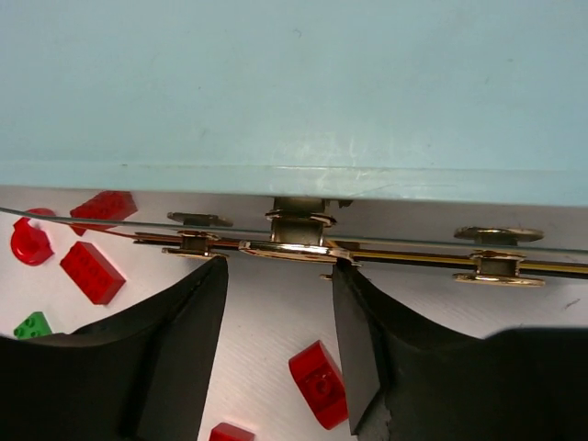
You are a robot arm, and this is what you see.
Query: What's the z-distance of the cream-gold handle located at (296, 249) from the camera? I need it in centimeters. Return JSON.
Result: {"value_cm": 11.3}
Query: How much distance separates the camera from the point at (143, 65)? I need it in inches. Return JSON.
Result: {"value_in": 4.2}
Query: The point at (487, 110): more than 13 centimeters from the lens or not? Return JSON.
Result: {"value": false}
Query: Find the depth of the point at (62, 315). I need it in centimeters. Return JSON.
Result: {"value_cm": 37.7}
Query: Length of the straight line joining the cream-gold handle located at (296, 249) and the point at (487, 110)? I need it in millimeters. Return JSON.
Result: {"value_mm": 63}
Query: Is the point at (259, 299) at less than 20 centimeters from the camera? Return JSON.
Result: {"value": false}
